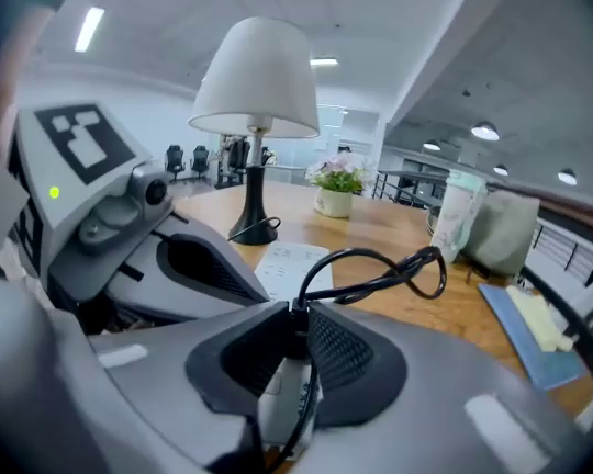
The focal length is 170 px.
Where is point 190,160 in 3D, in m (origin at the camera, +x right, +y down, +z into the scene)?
(-3.339, -2.315, 4.361)

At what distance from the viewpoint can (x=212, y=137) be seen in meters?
4.472

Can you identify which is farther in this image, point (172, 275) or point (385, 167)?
point (385, 167)

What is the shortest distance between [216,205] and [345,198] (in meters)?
0.387

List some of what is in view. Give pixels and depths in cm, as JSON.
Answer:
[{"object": "black lamp plug", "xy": [300, 333], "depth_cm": 11.1}]

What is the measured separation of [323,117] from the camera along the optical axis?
10.624 ft

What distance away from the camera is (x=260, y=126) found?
0.766 ft

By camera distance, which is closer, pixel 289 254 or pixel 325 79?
pixel 289 254

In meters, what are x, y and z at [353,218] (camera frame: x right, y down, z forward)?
(0.174, -0.054, 0.491)

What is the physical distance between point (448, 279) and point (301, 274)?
0.282 metres

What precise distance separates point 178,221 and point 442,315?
314 millimetres

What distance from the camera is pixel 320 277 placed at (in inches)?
7.52

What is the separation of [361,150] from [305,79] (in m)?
4.273

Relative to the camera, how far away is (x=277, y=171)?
3380 mm

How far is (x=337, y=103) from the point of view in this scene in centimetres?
306.2

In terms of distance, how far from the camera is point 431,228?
442 millimetres

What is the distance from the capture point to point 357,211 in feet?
1.874

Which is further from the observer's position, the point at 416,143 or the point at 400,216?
the point at 416,143
